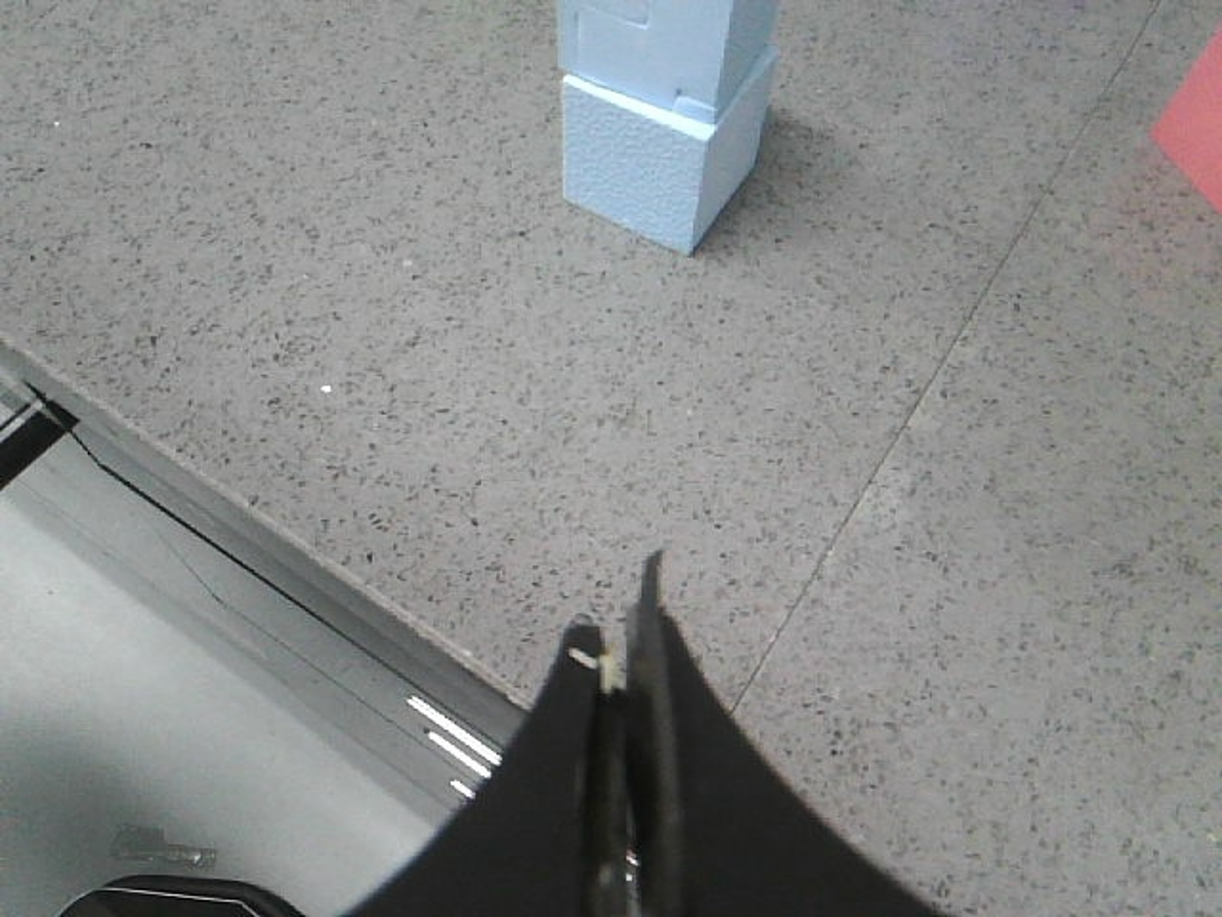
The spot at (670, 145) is 5 centimeters above the work surface.
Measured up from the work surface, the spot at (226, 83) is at 0 centimeters.
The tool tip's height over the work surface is 17 centimeters.
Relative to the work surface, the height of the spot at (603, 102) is 6 centimeters.
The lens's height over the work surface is 29 centimeters.
